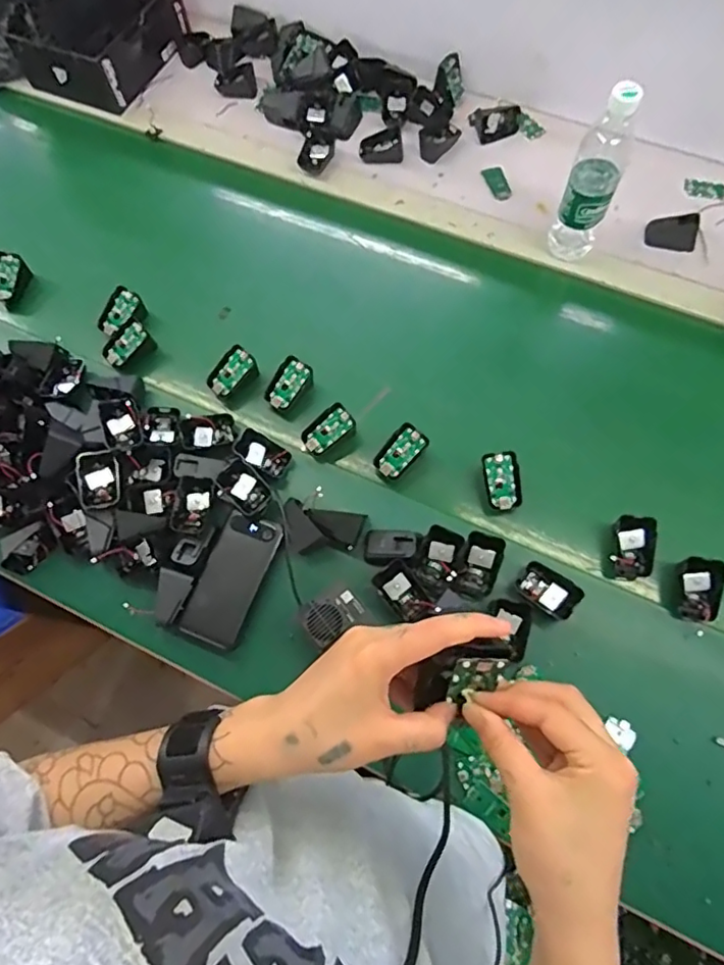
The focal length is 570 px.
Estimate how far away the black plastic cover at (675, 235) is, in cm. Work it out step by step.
Opposite edges: (644, 231), (698, 231)
Real span ≈ 7.8 cm
Apparent span = 698 − 644 = 54 px
Distance = focal length × real span ÷ apparent span = 570 × 7.8 ÷ 54 = 82.3 cm
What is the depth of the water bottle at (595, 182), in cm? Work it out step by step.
Opposite edges: (634, 81), (560, 259)
Real span ≈ 24.7 cm
Apparent span = √((634 − 560)² + (259 − 81)²) = 193 px
Distance = focal length × real span ÷ apparent span = 570 × 24.7 ÷ 193 = 72.9 cm
